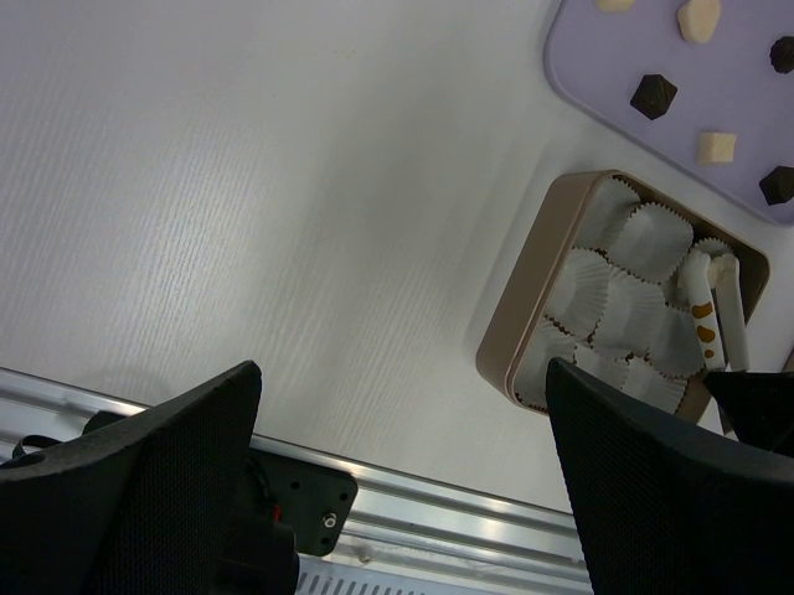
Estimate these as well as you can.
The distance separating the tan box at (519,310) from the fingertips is 234 millimeters.
